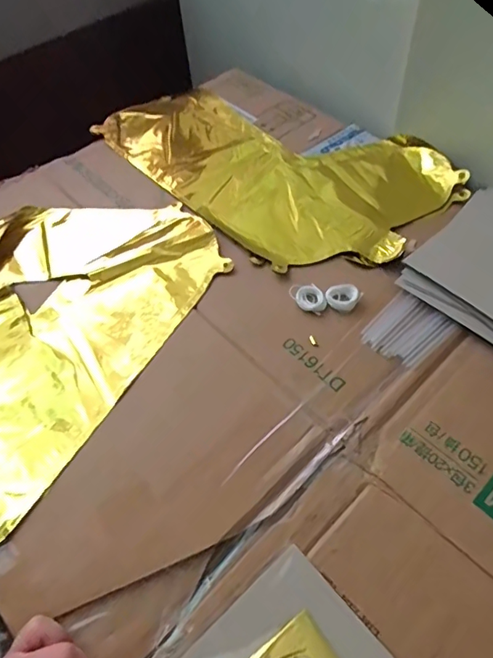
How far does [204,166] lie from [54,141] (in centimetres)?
56.2

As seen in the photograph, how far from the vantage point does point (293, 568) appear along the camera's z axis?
0.327 m

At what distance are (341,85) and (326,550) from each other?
1.020 metres

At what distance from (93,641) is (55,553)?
63mm

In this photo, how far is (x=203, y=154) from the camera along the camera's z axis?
23.48 inches

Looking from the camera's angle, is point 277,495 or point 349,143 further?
point 349,143

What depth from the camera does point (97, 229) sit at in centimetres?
51.0

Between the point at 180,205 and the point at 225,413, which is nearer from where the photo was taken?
the point at 225,413

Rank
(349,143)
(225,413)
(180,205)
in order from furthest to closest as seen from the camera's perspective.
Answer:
(349,143), (180,205), (225,413)

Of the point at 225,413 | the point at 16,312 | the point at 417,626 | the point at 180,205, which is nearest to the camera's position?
the point at 417,626

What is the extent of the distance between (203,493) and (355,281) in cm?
23.6

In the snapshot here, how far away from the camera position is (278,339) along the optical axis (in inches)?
16.95

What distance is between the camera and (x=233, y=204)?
53.9cm

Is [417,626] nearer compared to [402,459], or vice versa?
[417,626]

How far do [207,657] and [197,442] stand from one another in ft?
0.458

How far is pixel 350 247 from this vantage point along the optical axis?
49.0cm

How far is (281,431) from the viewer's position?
15.06 inches

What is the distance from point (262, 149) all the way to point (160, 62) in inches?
23.48

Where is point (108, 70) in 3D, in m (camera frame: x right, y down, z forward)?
(-0.275, -0.515, 0.980)

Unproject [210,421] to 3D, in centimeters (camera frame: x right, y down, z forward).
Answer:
(-2.9, 7.4, 39.3)

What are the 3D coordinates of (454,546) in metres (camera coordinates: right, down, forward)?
(0.140, 0.146, 0.330)

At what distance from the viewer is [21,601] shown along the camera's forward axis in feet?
1.070

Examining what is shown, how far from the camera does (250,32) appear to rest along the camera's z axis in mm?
983
